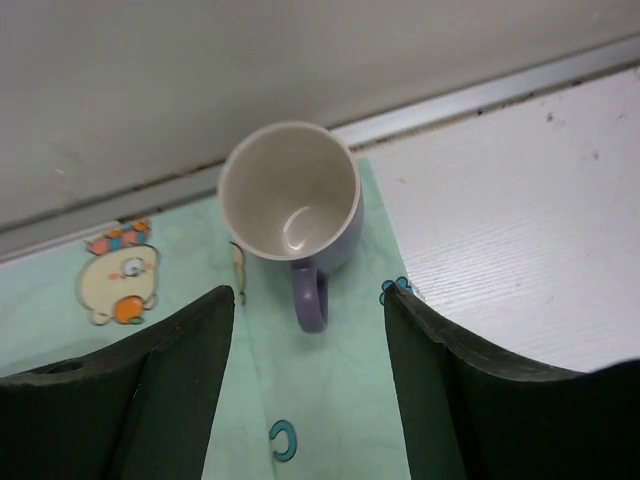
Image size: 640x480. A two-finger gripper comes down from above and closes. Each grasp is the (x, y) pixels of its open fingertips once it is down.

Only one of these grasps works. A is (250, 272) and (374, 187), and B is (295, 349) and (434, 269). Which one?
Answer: A

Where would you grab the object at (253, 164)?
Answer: [[248, 267], [369, 181]]

